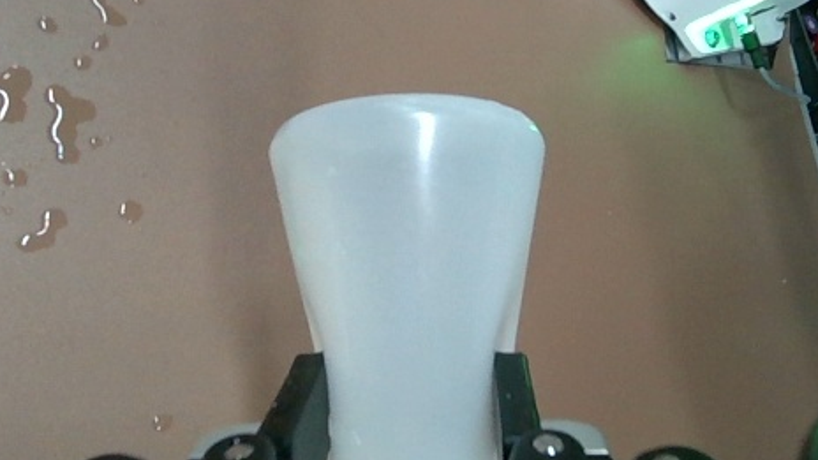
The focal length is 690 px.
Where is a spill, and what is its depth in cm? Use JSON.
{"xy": [73, 110], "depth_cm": 33.2}
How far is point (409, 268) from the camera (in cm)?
13.6
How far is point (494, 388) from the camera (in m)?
0.144
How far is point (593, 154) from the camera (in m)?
0.519
